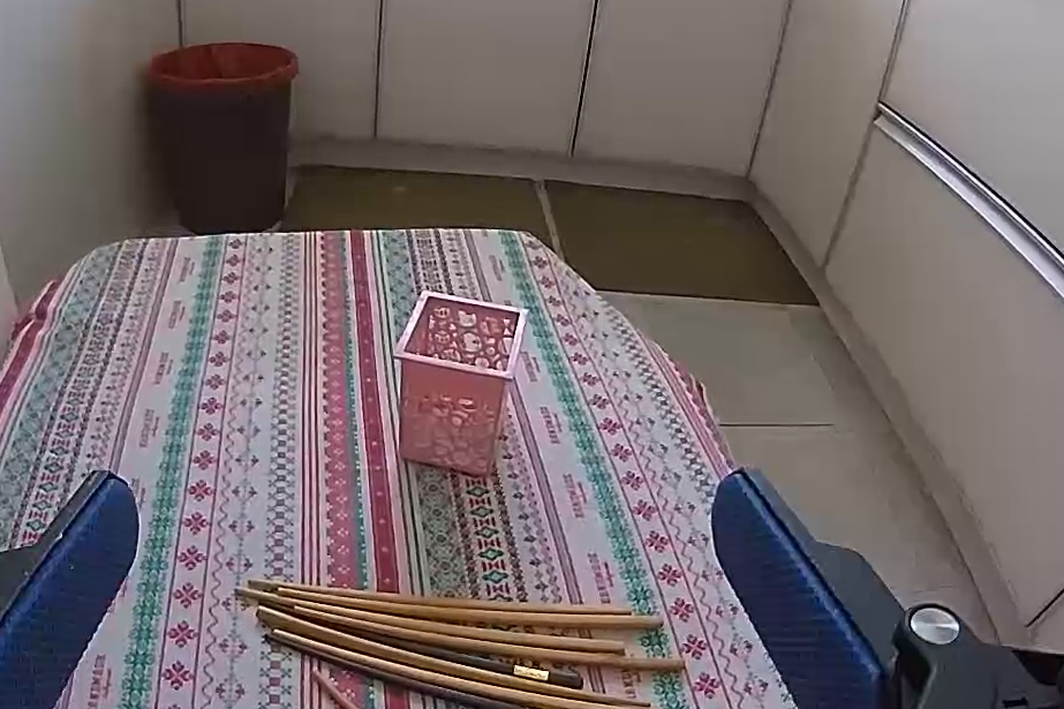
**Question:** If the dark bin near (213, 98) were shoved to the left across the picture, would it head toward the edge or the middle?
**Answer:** the edge

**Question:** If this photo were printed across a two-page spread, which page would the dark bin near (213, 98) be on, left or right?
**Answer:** left

